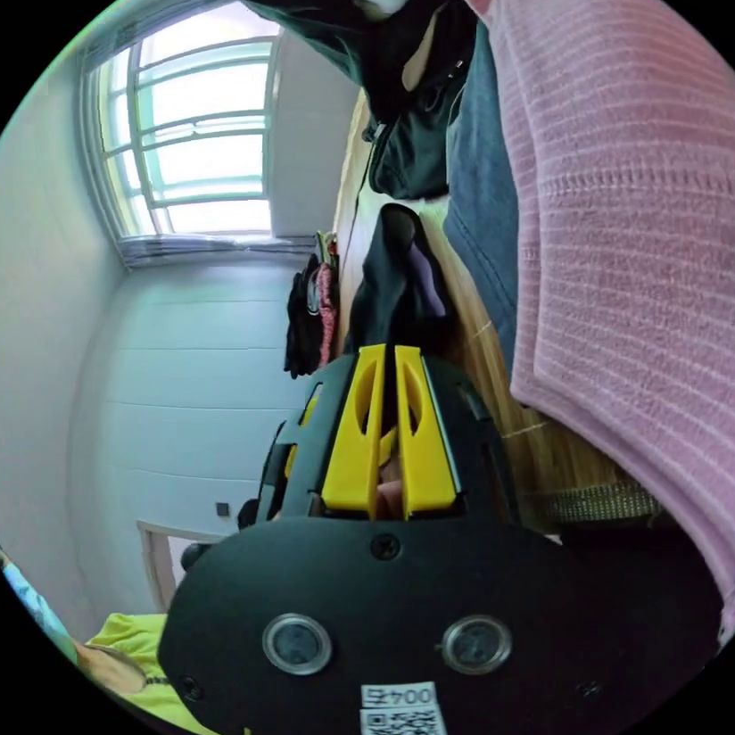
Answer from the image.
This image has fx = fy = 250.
Which of pixel 272,418 or pixel 347,461 is the shorter distance from the camera?
A) pixel 272,418 B) pixel 347,461
-> B
How far off is pixel 235,177 from whoever took this picture?
A) 1.8m B) 0.8m C) 3.8m
-> A
Is the distance from the camera to pixel 525,265 smaller than the distance from the camera to pixel 243,369?
A) Yes B) No
-> A
Does pixel 187,293 appear closer to the camera than pixel 566,366 in this picture?
A) Yes B) No
-> B
Estimate how far pixel 187,293 lies from pixel 243,369 in the physical scene.
A) 1.2m B) 2.6m
-> A
If I drew a straight line from pixel 525,265 to pixel 272,418, how long would it be?
A) 1.4m B) 2.1m
-> B
